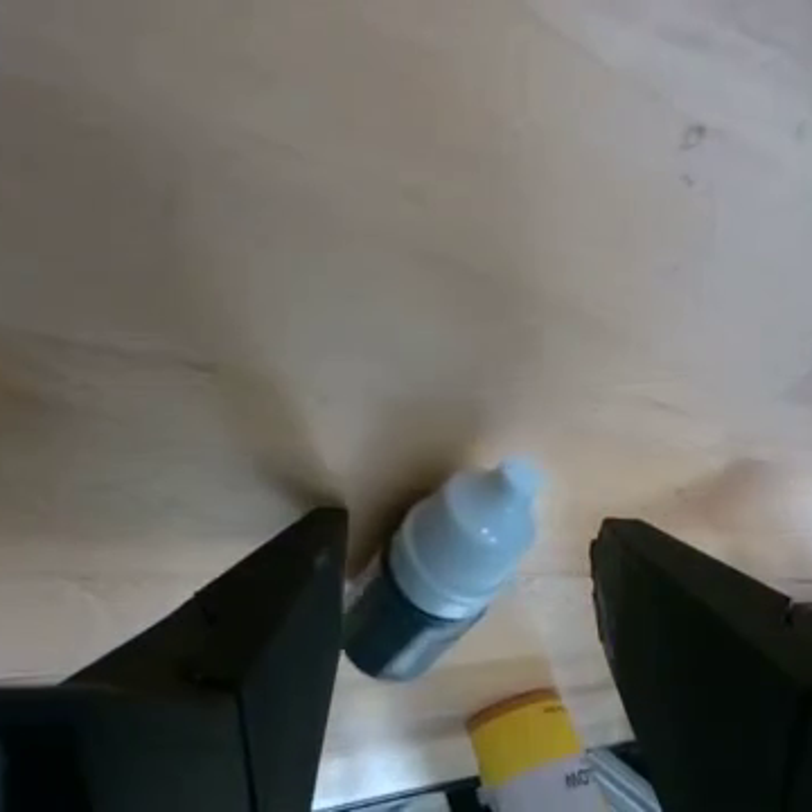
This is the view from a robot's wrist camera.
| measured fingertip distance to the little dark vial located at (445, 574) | 0.9cm |
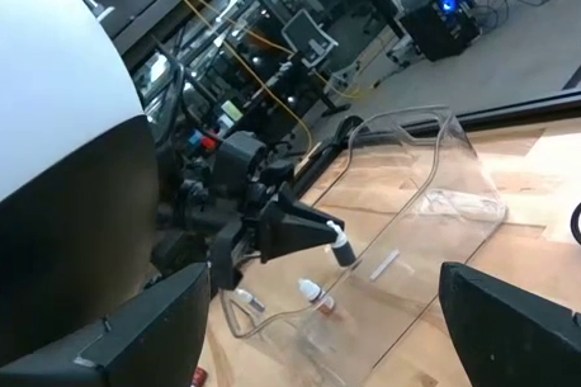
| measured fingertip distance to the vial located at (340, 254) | 30.8cm |
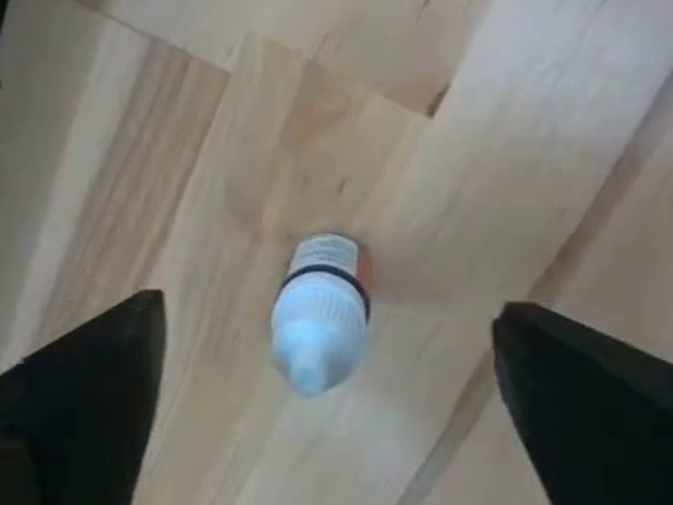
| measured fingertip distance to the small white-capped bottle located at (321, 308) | 0.7cm |
